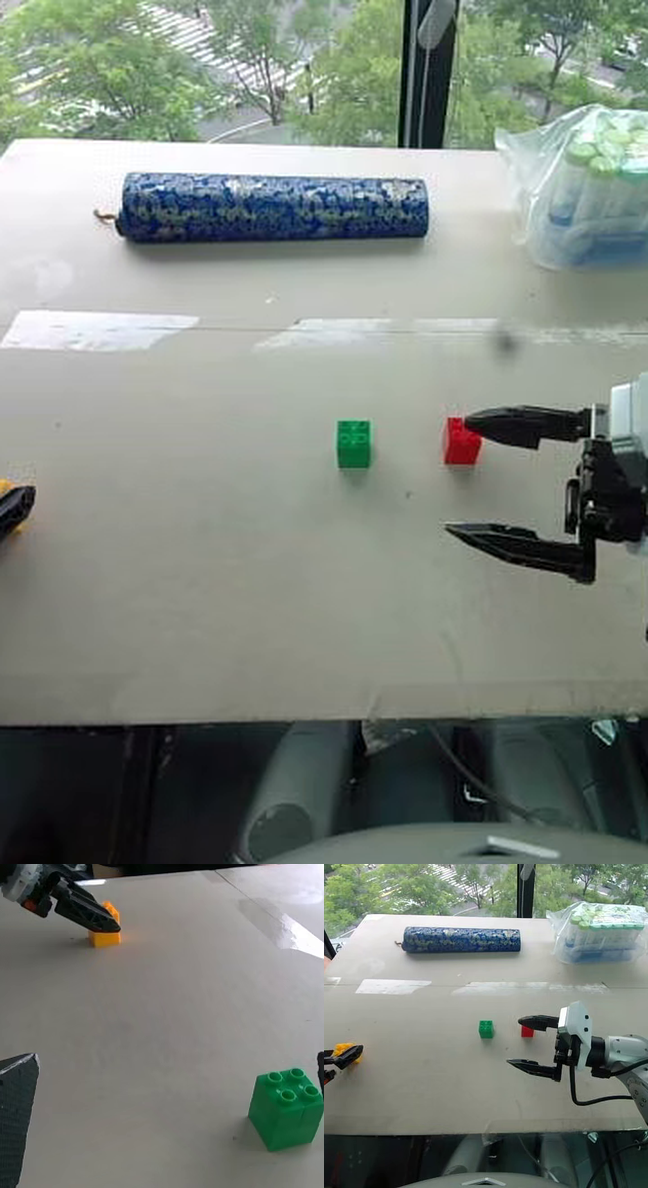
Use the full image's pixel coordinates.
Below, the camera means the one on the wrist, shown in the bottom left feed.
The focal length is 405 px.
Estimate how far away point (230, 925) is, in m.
0.497
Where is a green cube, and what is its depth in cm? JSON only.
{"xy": [286, 1107], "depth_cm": 22.3}
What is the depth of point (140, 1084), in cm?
28.5
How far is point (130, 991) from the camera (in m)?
0.377
